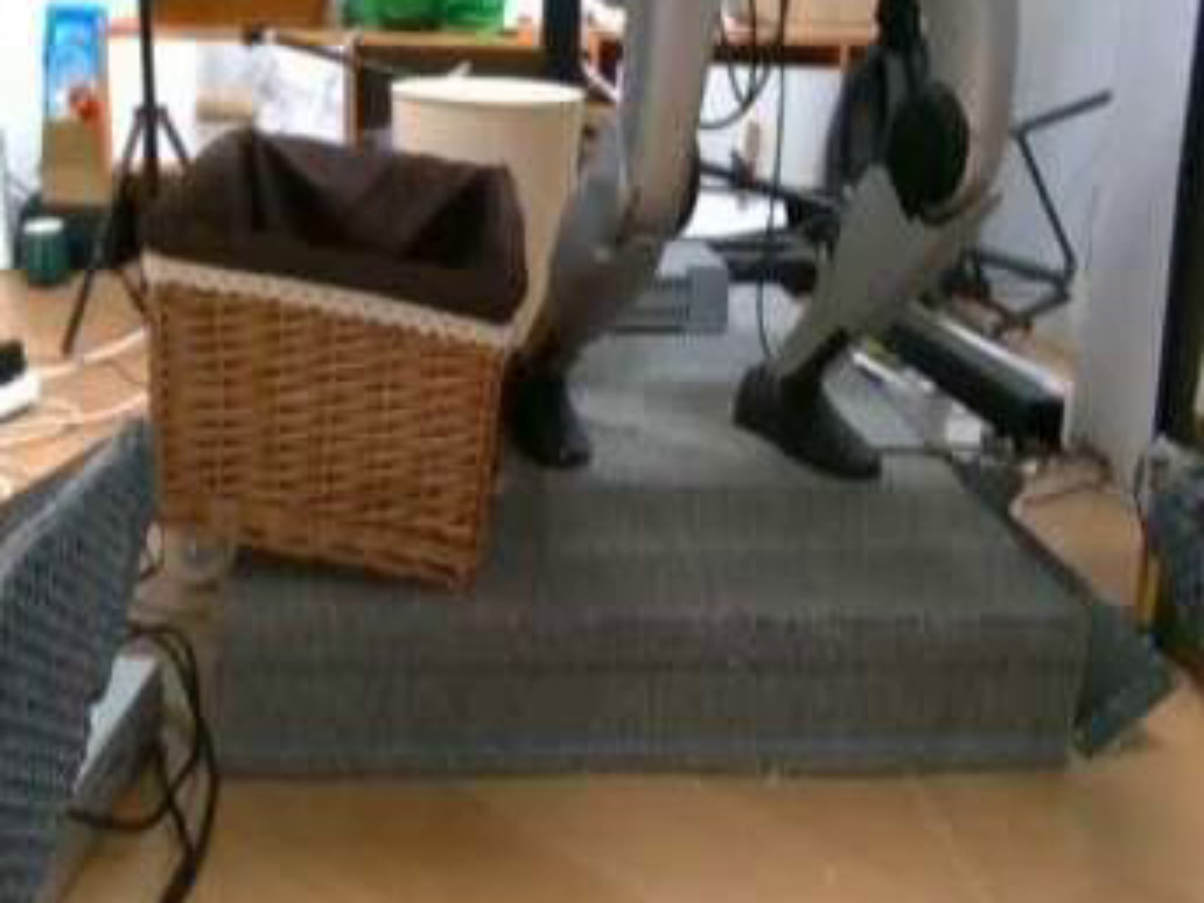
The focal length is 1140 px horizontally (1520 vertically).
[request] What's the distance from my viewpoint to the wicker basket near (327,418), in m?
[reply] about 0.963 meters
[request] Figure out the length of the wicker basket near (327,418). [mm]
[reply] about 292 millimeters
